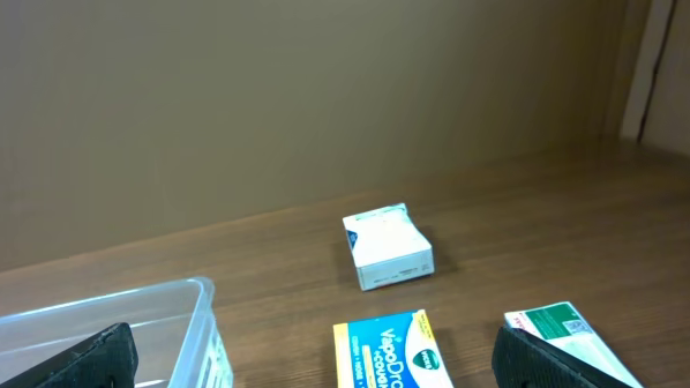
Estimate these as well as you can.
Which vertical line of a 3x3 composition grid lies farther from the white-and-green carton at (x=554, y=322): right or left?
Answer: left
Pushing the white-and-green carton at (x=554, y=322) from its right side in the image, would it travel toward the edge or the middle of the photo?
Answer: the middle
